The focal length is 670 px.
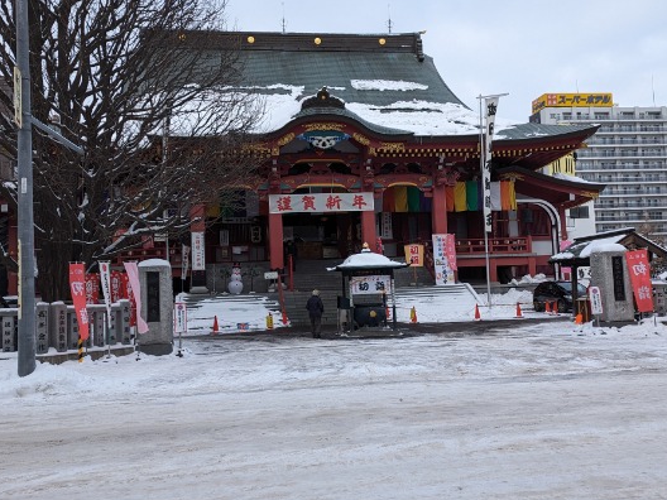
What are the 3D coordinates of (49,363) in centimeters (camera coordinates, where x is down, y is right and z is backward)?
(223, -560, -1328)

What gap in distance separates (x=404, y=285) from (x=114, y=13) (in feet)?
53.3

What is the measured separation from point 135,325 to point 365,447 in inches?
407

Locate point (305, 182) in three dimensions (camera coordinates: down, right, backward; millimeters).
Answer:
(-2999, -1257, -29676)

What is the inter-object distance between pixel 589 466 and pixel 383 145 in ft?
80.8

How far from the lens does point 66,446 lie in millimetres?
6862

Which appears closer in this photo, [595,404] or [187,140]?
[595,404]

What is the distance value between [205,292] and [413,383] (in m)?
18.0

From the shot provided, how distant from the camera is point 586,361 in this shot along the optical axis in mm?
12553

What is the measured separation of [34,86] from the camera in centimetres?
1584

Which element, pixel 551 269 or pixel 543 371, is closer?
pixel 543 371

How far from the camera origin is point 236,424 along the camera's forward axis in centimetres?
771

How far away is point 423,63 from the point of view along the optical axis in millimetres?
40291

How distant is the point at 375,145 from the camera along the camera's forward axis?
28990 millimetres

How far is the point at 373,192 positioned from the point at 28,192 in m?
20.1

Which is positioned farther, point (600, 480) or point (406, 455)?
point (406, 455)

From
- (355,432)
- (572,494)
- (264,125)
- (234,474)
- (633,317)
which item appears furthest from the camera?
(264,125)

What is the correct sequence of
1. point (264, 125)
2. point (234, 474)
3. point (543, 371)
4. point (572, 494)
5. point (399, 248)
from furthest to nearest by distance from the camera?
point (399, 248) → point (264, 125) → point (543, 371) → point (234, 474) → point (572, 494)

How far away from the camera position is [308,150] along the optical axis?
30.0 meters

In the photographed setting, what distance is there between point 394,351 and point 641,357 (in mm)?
4958

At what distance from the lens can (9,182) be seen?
17670 mm

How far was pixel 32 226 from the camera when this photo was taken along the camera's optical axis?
39.5 ft

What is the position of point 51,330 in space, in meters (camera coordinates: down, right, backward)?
(1.64, -5.77, -13.73)
